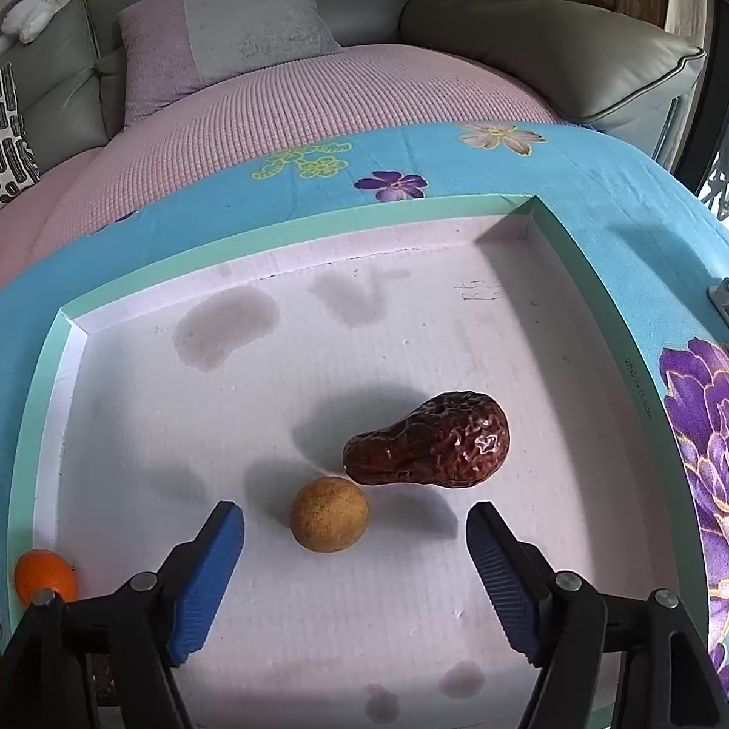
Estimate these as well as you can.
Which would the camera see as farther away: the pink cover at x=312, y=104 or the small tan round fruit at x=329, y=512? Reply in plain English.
The pink cover is farther.
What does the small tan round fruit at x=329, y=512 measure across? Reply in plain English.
Just about 2.6 cm.
